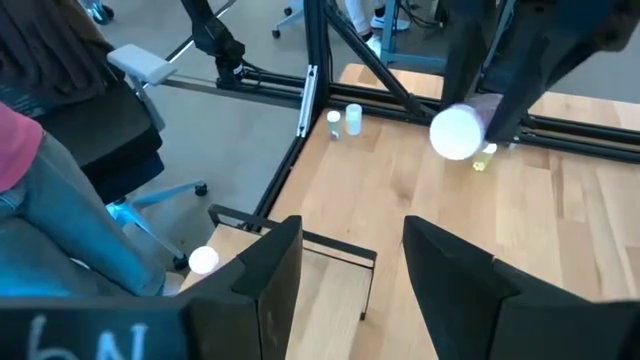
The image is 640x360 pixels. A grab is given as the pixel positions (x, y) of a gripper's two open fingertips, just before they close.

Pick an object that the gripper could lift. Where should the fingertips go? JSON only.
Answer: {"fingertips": [[323, 127], [344, 126]]}

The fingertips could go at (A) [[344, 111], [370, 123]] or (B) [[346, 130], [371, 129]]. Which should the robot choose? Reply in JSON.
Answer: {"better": "A", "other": "misses"}

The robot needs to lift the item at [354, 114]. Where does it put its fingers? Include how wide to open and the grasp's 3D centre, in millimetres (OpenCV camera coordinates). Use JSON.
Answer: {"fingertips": [[342, 121], [365, 120]], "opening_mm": 49, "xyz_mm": [74, -118, 688]}

